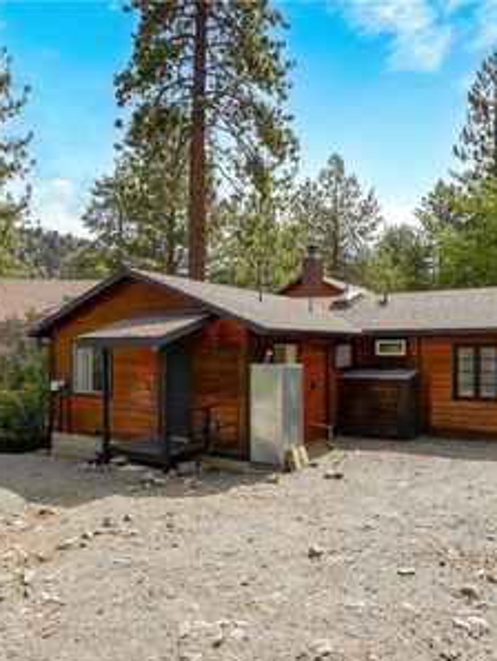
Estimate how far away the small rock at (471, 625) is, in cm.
391.4
